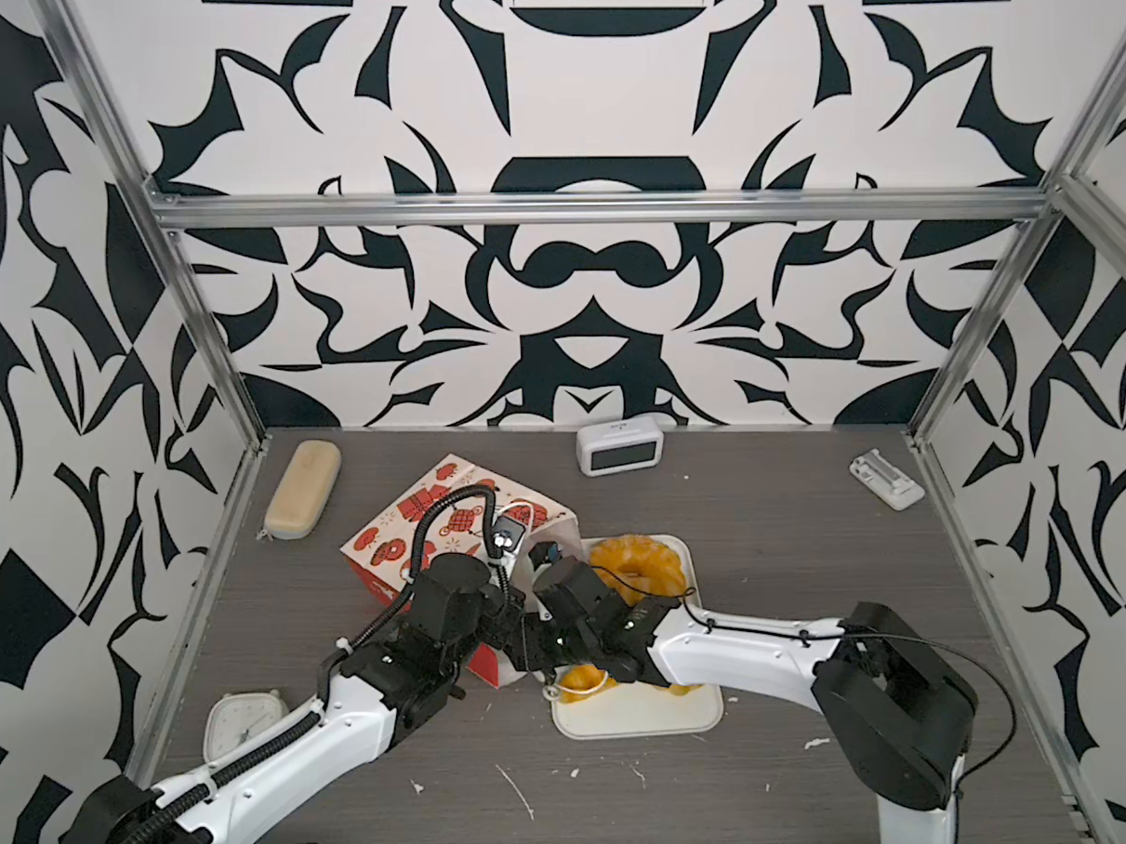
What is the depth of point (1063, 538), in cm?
93.4
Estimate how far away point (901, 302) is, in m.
1.092
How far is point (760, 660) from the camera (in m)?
0.565
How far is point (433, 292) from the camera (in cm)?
107.3
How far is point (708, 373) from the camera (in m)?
1.189
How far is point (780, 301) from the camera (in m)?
1.090
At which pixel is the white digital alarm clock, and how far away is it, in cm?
(637, 445), 112.8 cm
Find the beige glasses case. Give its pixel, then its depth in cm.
(306, 485), 110.8 cm
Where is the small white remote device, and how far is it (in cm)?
(893, 485), 113.5 cm
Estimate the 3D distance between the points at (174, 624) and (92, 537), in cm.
21.2
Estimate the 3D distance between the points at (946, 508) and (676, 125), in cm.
76.0
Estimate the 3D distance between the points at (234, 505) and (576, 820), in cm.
77.1
